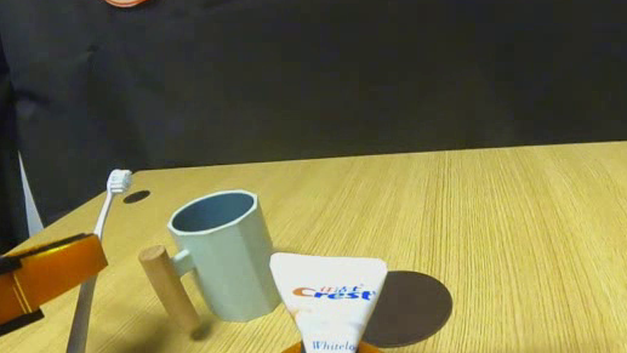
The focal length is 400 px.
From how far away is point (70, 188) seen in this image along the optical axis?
2.718 feet

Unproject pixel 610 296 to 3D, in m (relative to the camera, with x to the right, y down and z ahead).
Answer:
(0.225, 0.103, 0.217)

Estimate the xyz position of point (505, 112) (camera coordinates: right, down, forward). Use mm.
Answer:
(266, -102, 487)

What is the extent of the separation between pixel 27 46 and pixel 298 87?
0.69 meters

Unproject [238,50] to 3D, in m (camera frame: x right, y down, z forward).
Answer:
(-0.120, -0.226, 0.576)

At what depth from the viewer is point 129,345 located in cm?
28.9

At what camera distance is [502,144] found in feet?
1.70

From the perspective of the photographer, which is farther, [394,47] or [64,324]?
[394,47]

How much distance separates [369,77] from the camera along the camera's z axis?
0.53 metres

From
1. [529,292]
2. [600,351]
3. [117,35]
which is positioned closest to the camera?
[600,351]

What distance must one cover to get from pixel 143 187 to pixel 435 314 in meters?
0.62

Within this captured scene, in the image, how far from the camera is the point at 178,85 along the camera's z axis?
0.65 m

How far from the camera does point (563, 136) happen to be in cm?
47.2

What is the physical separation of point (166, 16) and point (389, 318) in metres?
0.62

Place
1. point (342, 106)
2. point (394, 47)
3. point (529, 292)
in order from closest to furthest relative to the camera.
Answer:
1. point (529, 292)
2. point (394, 47)
3. point (342, 106)

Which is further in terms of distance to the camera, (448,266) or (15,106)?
(15,106)

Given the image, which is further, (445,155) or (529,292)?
(445,155)

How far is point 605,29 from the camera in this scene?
0.36m

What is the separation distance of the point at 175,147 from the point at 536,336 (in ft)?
2.31

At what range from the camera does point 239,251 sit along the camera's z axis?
27.7cm

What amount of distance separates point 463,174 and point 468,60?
0.565 feet

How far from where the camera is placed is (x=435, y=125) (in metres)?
0.54

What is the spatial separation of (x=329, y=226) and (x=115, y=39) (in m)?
0.59
